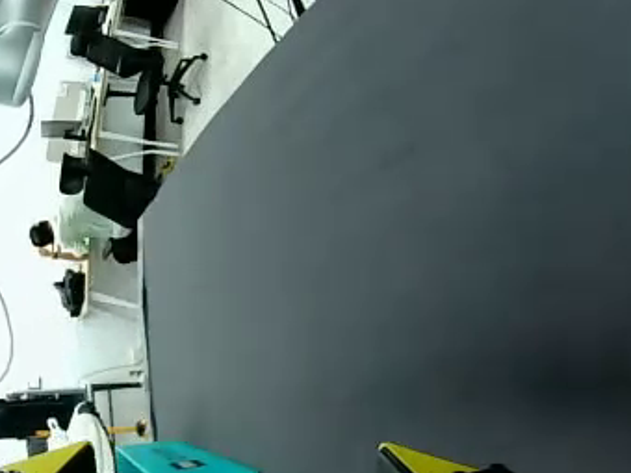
Seen from the camera, the dark table near (483, 182) lies at a depth of 0.33 meters.
Seen from the camera, point (104, 269) lies at a depth of 2.96 meters.
Seen from the camera, point (399, 373) lies at a depth of 0.37 meters.
Seen from the camera, point (104, 396) lies at a depth of 2.72 meters.
